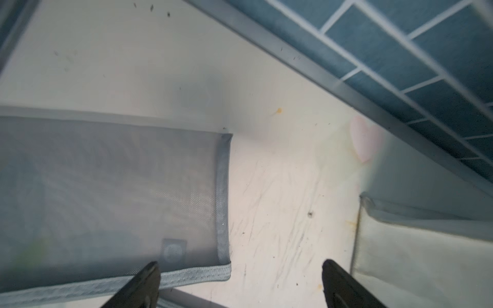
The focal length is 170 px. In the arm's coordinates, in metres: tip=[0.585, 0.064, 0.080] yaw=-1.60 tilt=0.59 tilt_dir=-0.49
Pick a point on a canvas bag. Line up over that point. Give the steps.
Canvas bag: at (427, 253)
Spot straight below the gripper: (220, 225)
Offset right in the picture ≈ 0.172 m
Offset up in the picture ≈ -0.021 m
Picture right, in the arm's axes = (cos(yaw), sin(yaw)) = (cos(-1.60), sin(-1.60)) = (-0.029, -1.000)
Picture up, in the arm's axes = (-sin(yaw), cos(yaw)) = (1.000, -0.029)
Move = offset right × picture right + offset up × picture up = 0.172 × (-0.029, -1.000) + (-0.021) × (1.000, -0.029) = (-0.026, -0.171) m
New position = tip + move = (0.585, 0.064) + (-0.026, -0.171) = (0.559, -0.107) m
Distance to move = √((-0.026)² + (-0.171)²) = 0.173 m
Lined up before moving (within 0.02 m)? 0.173 ≥ 0.02, so no
